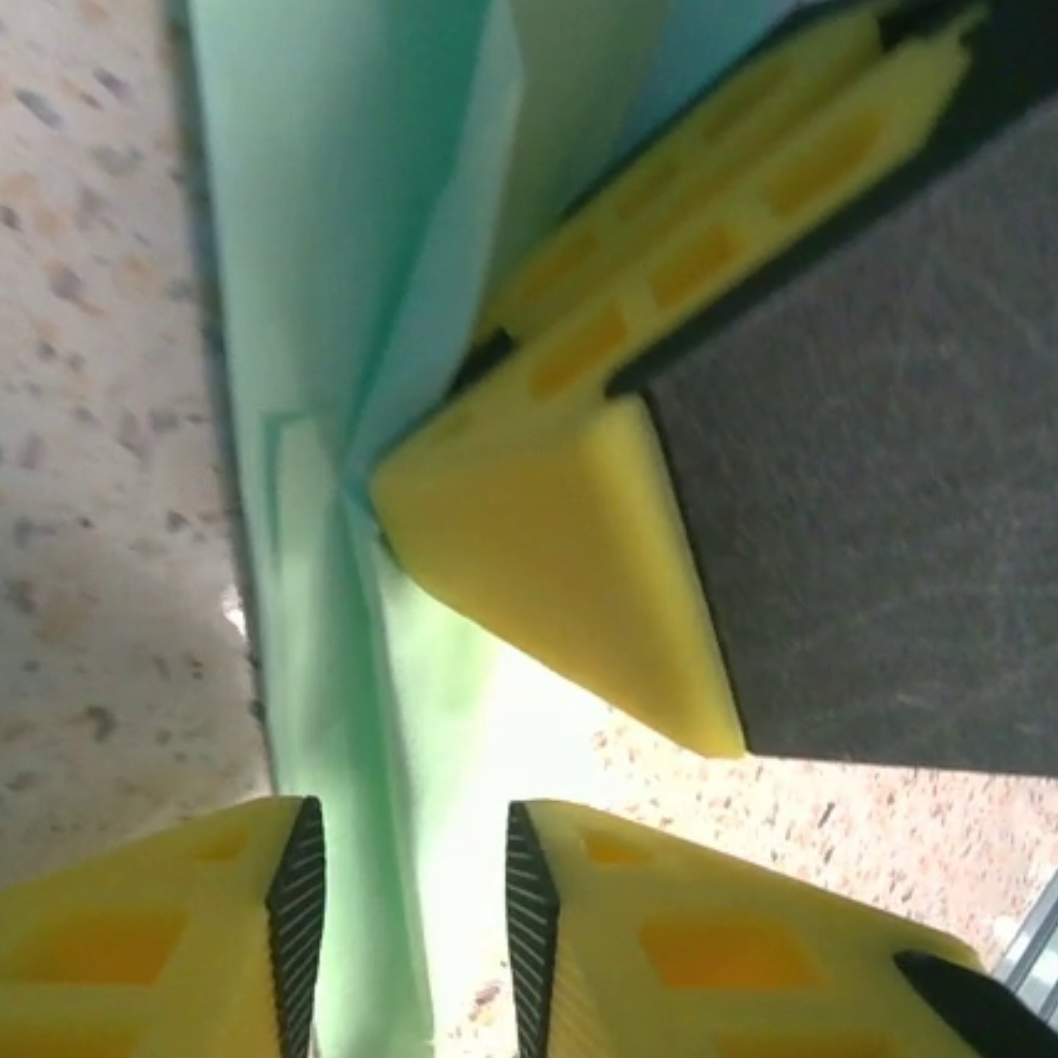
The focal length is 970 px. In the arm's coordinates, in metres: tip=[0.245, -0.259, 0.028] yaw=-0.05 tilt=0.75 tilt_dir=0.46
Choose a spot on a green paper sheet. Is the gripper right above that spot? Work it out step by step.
Green paper sheet: pixel (419, 65)
Going straight down, the gripper lands at: (311, 781)
Error right in the picture ≈ 0.014 m
Error up in the picture ≈ 0.079 m
Picture right, in the arm's axes = (cos(yaw), sin(yaw)) = (cos(-0.05), sin(-0.05)) = (0.999, -0.050)
Picture up, in the arm's axes = (-sin(yaw), cos(yaw)) = (0.050, 0.999)
Move = error right * picture right + error up * picture up = 0.014 * (0.999, -0.050) + 0.079 * (0.050, 0.999) = (0.018, 0.078) m
Goal = tip + move = (0.245, -0.259) + (0.018, 0.078) = (0.263, -0.181) m
Length of the move = sqrt(0.018^2 + 0.078^2) = 0.080 m
Lined up (within 0.02 m)? 0.080 >= 0.02, so no
